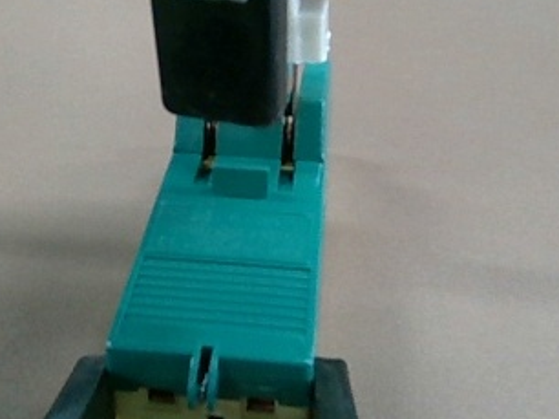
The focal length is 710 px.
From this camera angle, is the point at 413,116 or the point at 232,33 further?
the point at 413,116

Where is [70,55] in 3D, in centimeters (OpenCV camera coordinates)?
(-9.5, -7.0, 31.5)

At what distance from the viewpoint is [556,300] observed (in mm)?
200

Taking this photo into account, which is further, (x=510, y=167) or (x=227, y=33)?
(x=510, y=167)

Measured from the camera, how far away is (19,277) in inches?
7.98

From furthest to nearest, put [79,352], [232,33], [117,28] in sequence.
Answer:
[117,28], [79,352], [232,33]

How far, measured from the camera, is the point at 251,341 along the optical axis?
147 mm

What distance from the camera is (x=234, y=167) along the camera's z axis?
18.3cm

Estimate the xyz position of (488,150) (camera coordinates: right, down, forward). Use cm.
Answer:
(7.6, -2.2, 25.9)

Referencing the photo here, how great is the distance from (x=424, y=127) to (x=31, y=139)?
14.8cm

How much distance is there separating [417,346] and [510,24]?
0.225 m

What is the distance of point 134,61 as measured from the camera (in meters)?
0.313

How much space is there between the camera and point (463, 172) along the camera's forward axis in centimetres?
24.8

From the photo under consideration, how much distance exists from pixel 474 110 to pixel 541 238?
0.078m

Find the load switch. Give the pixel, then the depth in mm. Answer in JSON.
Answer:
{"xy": [218, 293], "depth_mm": 157}

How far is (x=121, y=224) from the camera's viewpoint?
22.2 cm

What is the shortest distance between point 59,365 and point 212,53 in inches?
3.54

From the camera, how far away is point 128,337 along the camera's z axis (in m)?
0.148
